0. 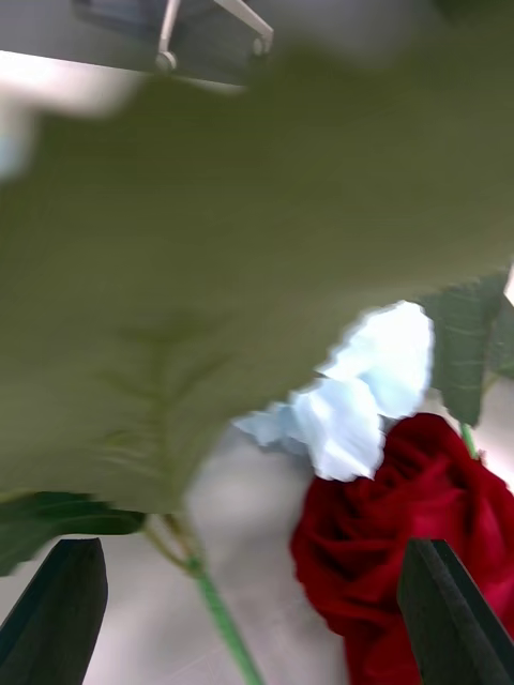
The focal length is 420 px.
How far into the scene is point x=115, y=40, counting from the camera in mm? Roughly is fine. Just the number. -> 1325
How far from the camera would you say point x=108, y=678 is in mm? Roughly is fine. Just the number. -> 137
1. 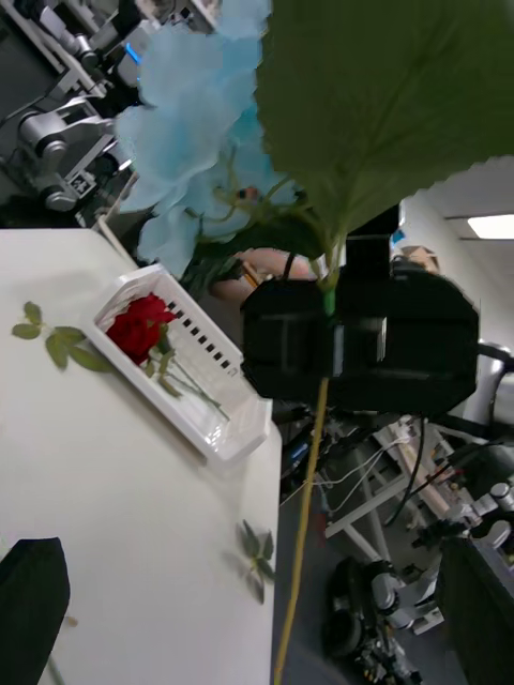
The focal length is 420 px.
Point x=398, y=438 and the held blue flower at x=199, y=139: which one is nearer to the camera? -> held blue flower at x=199, y=139
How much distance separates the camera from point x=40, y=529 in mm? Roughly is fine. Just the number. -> 413
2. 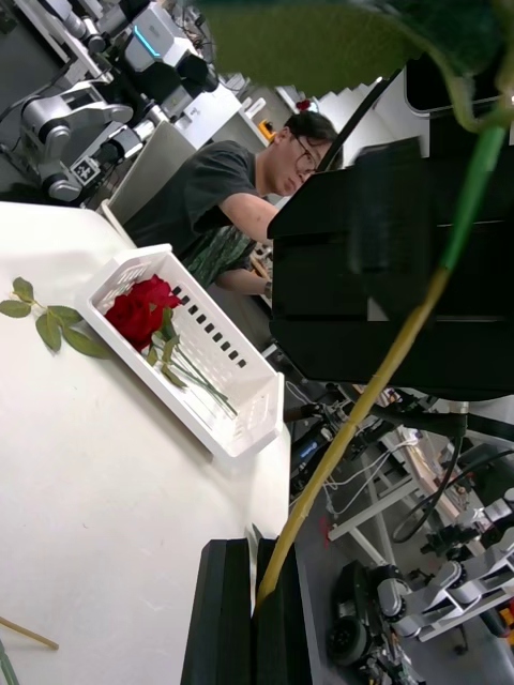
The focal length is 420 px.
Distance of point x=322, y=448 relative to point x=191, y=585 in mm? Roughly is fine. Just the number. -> 823
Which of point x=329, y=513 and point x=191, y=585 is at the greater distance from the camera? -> point x=329, y=513
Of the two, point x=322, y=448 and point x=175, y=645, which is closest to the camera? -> point x=175, y=645
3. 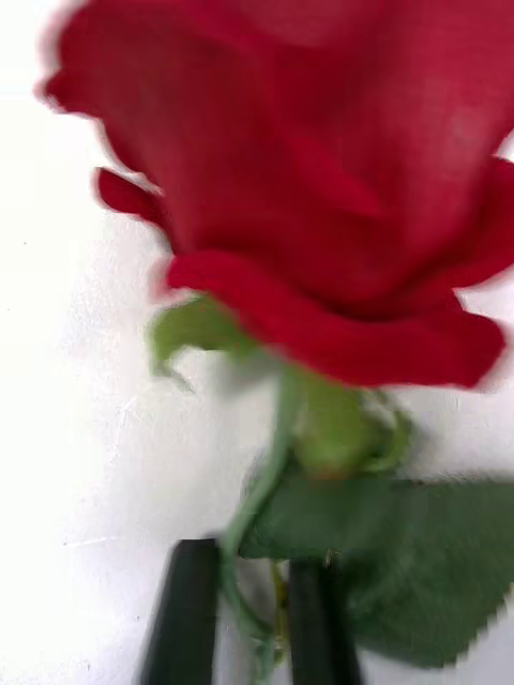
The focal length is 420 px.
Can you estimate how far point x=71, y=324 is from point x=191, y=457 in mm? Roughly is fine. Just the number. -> 47
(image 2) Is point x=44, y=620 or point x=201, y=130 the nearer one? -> point x=44, y=620
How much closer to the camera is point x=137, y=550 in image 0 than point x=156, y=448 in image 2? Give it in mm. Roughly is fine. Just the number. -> 427
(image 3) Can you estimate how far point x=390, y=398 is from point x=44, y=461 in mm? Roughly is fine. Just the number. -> 91
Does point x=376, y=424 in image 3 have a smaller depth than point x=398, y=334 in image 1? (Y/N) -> Y.
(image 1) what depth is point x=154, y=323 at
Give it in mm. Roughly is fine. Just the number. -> 739
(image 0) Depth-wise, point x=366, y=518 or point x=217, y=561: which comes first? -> point x=366, y=518
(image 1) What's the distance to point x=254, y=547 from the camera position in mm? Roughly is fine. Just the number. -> 682
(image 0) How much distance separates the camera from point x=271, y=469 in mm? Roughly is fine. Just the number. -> 179
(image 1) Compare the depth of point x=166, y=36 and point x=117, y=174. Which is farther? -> point x=117, y=174
